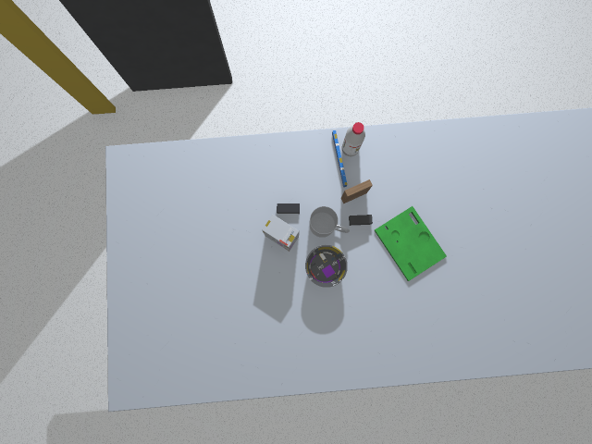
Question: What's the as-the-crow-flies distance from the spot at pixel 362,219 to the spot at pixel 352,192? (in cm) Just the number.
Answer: 10.5

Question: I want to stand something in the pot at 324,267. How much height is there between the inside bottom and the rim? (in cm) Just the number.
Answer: 6.9

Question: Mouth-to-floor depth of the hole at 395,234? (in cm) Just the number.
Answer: 0.4

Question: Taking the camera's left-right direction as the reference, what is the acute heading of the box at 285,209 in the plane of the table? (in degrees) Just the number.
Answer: 1

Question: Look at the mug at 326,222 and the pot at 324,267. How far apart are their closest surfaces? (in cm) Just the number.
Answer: 2.9

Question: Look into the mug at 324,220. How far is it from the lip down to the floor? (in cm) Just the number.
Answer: 7.7

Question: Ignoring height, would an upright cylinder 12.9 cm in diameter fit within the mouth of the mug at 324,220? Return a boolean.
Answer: false

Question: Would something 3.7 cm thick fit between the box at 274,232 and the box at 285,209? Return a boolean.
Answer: false

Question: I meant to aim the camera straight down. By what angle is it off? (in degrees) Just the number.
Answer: 9

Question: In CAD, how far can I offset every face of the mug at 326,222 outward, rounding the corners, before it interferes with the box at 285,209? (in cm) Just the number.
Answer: 3.6

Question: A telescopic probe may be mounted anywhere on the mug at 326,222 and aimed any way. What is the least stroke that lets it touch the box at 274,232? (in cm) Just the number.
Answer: 3.9

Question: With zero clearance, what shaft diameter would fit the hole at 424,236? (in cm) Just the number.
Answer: 3.2

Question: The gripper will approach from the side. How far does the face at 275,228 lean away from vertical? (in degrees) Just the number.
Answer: 90

